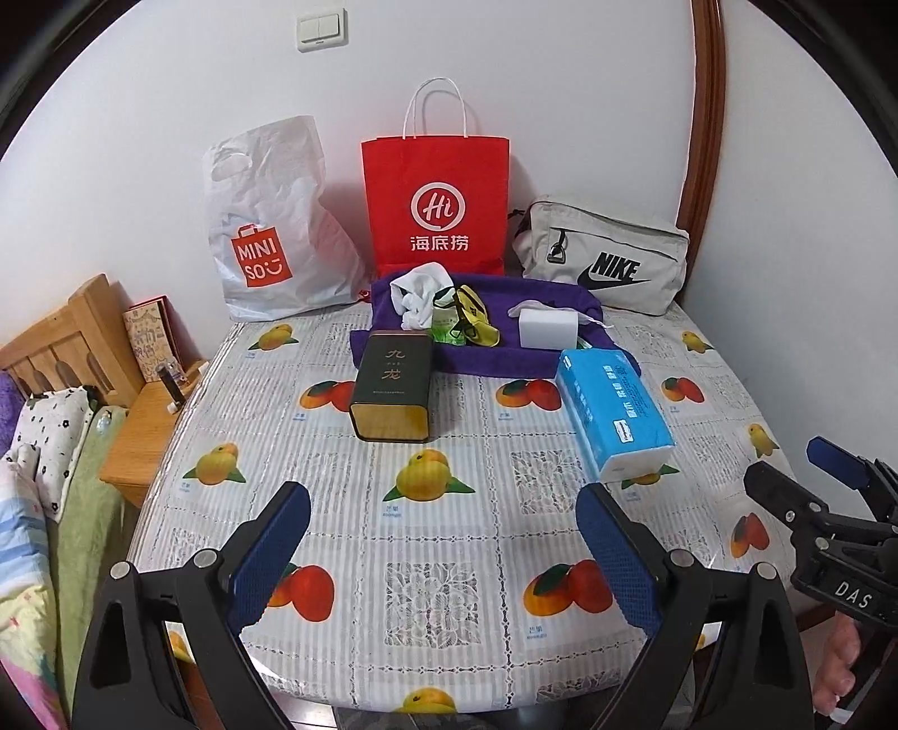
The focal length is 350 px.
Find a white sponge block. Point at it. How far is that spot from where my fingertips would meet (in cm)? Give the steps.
Where the fingertips would meet: pixel (442, 480), depth ≈ 13.1 cm
White sponge block: pixel (544, 328), depth ≈ 44.3 cm
Forward = object depth − fingertip depth = 44.3 − 13.1 = 31.2 cm
Right of the fingertips ≈ 13.5 cm
Down from the fingertips ≈ -11.8 cm
Straight-line distance = √(forward² + right² + down²) = √(31.2² + 13.5² + (-11.8)²) = 36.0 cm
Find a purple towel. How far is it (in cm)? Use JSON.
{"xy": [500, 292], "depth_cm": 58.0}
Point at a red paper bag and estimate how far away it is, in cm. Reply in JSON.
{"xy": [438, 194], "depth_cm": 47.7}
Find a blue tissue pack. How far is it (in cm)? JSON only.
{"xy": [624, 432], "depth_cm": 30.5}
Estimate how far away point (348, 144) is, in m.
0.497
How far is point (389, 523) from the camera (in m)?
0.300
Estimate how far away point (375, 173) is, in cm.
45.2
